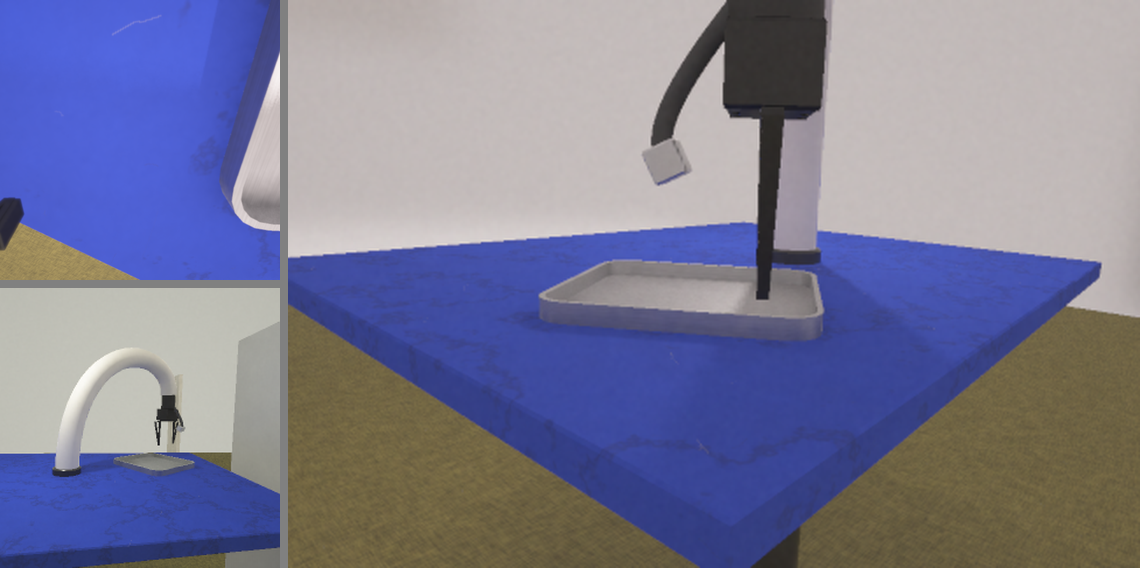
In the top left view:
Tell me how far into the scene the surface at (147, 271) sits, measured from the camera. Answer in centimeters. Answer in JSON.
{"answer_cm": 19.1}

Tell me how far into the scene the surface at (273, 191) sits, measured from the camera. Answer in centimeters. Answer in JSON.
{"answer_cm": 15.8}

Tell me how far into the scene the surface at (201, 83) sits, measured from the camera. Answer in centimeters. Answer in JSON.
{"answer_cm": 12.6}

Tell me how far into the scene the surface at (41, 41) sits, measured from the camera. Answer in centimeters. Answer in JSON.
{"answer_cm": 11.0}

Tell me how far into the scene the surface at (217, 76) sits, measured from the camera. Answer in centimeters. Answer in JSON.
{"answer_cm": 12.5}

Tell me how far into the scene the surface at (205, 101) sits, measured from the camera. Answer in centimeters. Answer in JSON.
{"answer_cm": 13.0}

